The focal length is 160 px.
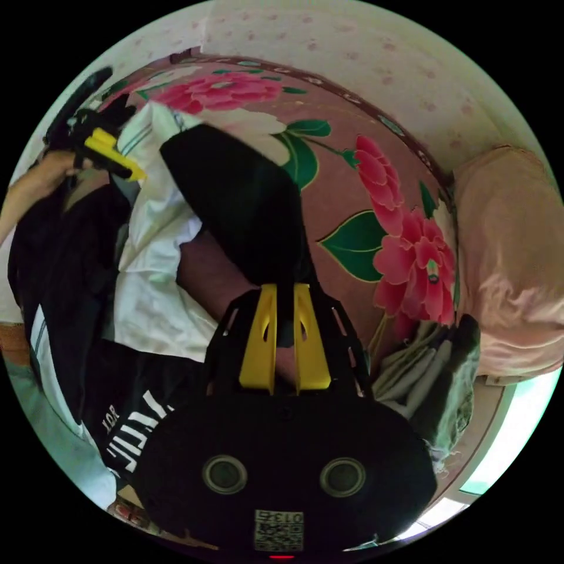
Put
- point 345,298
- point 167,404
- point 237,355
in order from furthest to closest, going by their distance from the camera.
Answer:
1. point 345,298
2. point 167,404
3. point 237,355

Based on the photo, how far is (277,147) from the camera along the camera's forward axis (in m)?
0.28

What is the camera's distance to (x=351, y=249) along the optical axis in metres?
0.28

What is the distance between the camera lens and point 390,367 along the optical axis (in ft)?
0.76

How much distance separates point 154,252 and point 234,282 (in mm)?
117

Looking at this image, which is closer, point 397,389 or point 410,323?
point 397,389

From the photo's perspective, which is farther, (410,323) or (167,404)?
(410,323)

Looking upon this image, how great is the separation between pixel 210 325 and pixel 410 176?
2.399 feet

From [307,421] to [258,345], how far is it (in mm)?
40

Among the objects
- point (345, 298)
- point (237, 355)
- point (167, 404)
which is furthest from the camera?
point (345, 298)

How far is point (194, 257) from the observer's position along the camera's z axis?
0.22 m

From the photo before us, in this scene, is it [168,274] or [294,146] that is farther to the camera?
[294,146]

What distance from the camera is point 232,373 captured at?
2.43 inches

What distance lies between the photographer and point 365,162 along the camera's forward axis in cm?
34.5

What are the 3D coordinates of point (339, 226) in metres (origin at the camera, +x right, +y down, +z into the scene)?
(0.107, -0.108, 0.285)

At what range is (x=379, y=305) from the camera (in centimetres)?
28.2

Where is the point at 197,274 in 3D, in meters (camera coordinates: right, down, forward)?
(-0.123, -0.015, 0.219)

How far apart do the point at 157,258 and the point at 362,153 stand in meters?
0.55

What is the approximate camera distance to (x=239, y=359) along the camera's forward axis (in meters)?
0.07

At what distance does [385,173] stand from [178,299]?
22.55 inches

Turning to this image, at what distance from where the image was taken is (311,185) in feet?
0.93

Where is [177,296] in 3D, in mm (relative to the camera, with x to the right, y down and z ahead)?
(-125, 14, 174)

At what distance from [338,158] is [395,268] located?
0.29 metres
